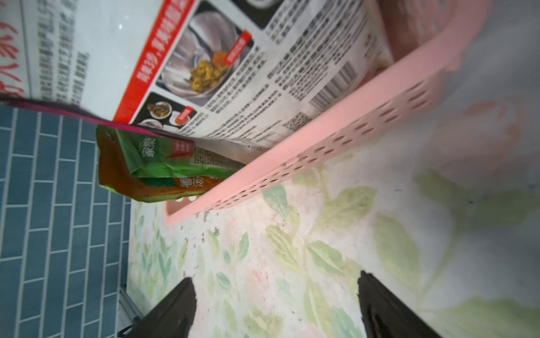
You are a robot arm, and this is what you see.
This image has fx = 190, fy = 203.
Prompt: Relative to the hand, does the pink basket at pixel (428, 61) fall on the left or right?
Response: Right

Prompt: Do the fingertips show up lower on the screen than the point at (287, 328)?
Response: No

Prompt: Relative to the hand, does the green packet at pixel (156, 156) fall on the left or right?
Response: Left

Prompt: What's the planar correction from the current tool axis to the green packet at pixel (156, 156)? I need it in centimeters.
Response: Left: 10 cm, up: 3 cm

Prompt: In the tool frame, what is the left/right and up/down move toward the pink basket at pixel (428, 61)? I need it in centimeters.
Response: Right: 5 cm, up: 9 cm

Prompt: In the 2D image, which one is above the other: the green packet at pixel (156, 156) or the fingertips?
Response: The green packet at pixel (156, 156)

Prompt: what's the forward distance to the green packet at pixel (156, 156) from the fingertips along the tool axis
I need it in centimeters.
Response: Approx. 9 cm

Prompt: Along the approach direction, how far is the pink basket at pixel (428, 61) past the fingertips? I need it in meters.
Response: Approx. 0.01 m

